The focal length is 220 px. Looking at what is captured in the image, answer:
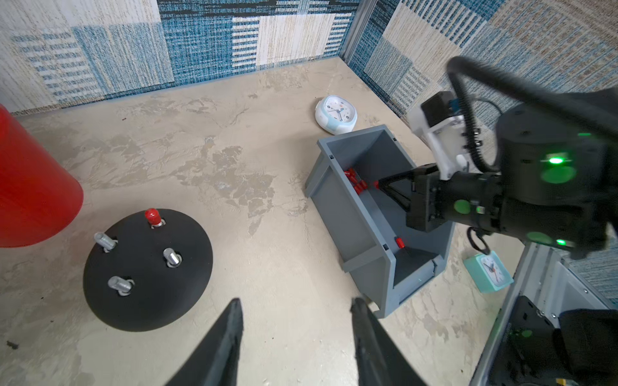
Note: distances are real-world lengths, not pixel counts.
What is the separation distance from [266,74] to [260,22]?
103 millimetres

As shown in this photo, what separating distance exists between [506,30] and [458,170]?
0.431 m

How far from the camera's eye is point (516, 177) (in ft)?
0.581

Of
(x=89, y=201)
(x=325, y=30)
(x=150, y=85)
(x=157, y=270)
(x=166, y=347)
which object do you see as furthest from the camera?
(x=325, y=30)

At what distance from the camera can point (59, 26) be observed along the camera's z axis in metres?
0.320

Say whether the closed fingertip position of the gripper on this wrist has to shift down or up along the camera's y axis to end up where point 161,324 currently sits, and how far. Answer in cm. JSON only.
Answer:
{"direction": "down", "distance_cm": 7.5}

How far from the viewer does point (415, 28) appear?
579mm

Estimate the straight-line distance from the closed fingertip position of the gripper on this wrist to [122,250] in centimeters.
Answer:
18.3

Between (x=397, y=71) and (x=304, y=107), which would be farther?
(x=397, y=71)

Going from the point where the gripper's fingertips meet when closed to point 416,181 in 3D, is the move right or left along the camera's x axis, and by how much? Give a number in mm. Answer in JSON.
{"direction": "right", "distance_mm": 140}

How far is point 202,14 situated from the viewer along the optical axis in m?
0.425

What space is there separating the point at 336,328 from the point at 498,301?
34.2 centimetres

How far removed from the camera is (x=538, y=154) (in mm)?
154

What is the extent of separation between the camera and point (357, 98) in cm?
62.7

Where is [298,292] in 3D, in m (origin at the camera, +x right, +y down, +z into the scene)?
(-0.001, 0.147, 0.324)

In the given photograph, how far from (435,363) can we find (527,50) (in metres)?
0.584

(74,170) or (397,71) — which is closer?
(74,170)

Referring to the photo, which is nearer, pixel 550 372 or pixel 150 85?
pixel 550 372

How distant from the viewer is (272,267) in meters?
0.332

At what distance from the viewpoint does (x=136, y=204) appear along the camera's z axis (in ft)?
1.063

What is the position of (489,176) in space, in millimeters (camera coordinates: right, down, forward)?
(199, -11, 225)

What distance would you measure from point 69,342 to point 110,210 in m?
0.150

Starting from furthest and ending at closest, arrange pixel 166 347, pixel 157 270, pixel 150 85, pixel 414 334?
1. pixel 150 85
2. pixel 414 334
3. pixel 166 347
4. pixel 157 270

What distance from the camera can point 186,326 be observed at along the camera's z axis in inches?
10.58

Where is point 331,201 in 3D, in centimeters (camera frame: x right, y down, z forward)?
(5.2, 2.1, 35.1)

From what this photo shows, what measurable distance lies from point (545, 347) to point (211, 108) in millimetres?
698

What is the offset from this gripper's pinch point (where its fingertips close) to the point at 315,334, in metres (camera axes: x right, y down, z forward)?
(0.024, 0.142, 0.207)
